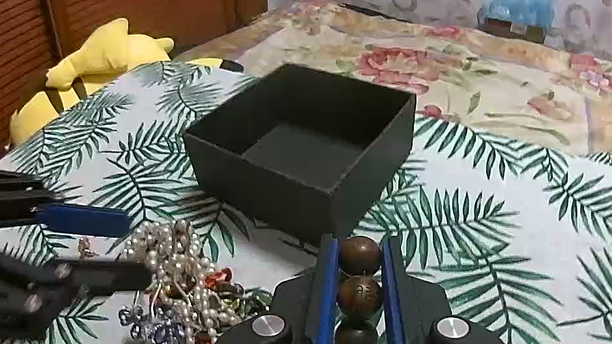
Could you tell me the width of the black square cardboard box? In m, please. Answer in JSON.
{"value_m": 0.153}
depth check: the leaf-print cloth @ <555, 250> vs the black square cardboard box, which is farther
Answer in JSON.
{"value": "black square cardboard box"}
